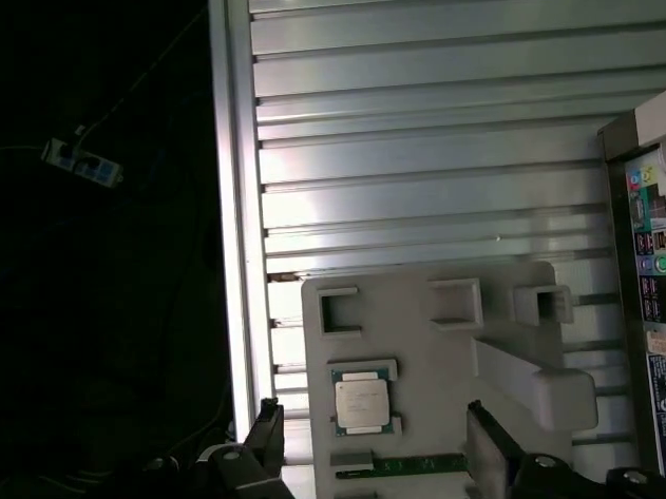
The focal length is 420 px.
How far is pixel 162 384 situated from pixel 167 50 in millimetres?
953

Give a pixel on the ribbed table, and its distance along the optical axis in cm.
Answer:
(420,155), 36.7 cm

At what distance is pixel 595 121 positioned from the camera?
362 millimetres

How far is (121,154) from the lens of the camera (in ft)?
3.895

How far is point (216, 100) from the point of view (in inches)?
14.73

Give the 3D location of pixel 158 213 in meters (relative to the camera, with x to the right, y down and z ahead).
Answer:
(-0.491, -0.101, 1.178)

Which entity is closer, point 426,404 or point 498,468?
point 498,468

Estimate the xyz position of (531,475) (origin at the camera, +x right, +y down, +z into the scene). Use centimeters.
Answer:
(4.7, 5.4, 9.8)

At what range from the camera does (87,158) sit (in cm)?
118.4

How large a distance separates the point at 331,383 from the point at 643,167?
0.299 m

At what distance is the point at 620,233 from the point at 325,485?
0.320m

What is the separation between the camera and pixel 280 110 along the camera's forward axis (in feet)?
1.227

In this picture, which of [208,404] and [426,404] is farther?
[208,404]

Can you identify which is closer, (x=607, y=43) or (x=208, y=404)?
(x=607, y=43)

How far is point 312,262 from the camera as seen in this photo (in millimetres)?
365

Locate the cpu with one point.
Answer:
[361, 404]

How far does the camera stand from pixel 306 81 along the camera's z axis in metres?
0.375

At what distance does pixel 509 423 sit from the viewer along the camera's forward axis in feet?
1.130

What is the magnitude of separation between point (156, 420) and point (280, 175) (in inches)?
41.64
